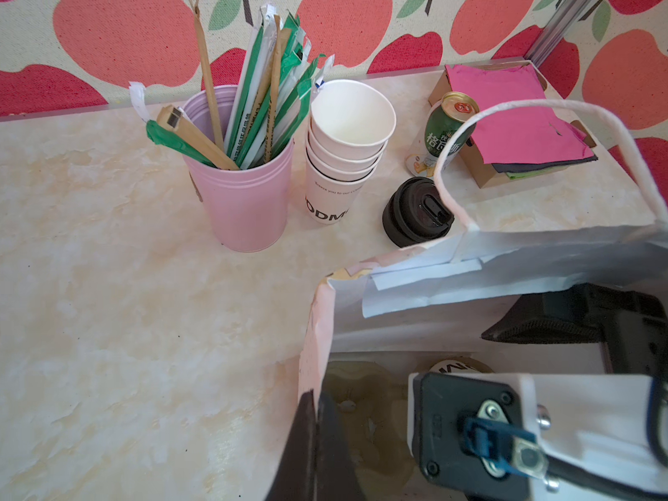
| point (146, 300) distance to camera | 324 mm |
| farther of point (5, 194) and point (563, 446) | point (5, 194) |
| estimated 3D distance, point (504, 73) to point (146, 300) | 708 mm |
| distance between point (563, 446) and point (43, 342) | 437 mm |
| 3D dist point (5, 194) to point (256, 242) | 335 mm |
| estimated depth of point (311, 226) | 407 mm |
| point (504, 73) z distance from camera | 558 mm |
